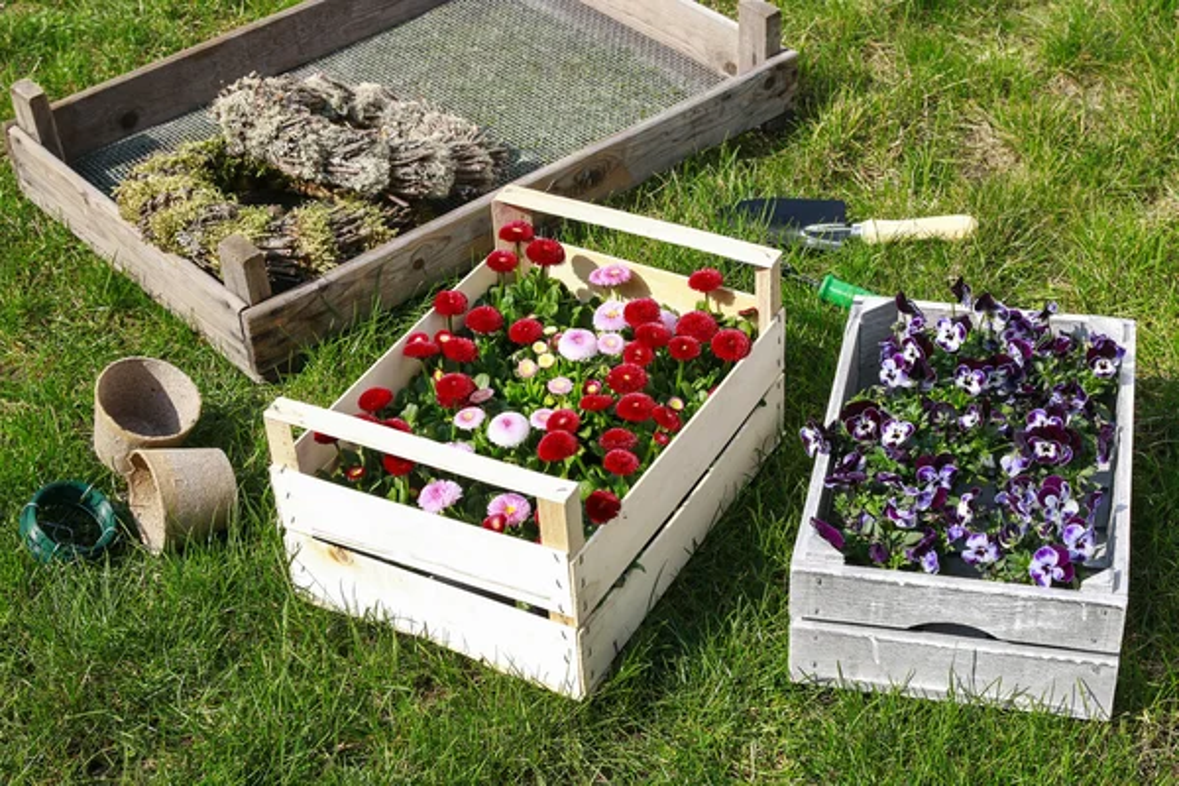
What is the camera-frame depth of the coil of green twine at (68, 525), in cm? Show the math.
Opposite edges: (18, 520), (118, 520)
True size parallel to the image plane ≈ 21.6 cm
Size in pixels = 118 - 18 = 100 px
Focal length ≈ 1560 px
Depth = focal length * true size / size in pixels = 1560 * 21.6 / 100 = 337.0 cm
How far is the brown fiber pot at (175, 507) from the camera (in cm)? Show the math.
Opposite edges: (127, 499), (238, 499)
True size parallel to the image plane ≈ 23.3 cm
Size in pixels = 238 - 127 = 111 px
Depth = focal length * true size / size in pixels = 1560 * 23.3 / 111 = 327.5 cm
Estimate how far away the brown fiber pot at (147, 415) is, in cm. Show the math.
Opposite edges: (122, 358), (122, 476)
True size parallel to the image plane ≈ 27.6 cm
Size in pixels = 476 - 358 = 118 px
Depth = focal length * true size / size in pixels = 1560 * 27.6 / 118 = 364.9 cm
